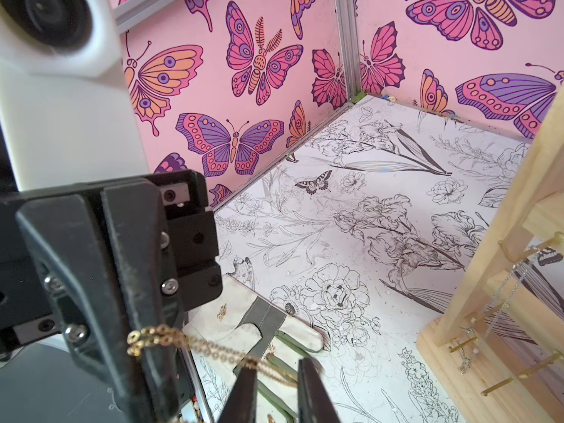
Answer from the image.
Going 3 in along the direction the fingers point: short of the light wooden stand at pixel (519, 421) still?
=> Yes.
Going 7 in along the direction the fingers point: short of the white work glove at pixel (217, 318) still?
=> Yes.
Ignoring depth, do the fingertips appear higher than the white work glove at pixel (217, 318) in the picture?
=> No.
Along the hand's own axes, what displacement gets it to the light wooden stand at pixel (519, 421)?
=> Right by 26.1 cm, down by 21.1 cm, forward by 10.2 cm.
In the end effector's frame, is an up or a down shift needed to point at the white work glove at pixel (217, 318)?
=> Down.
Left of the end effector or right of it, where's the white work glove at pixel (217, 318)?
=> Left.
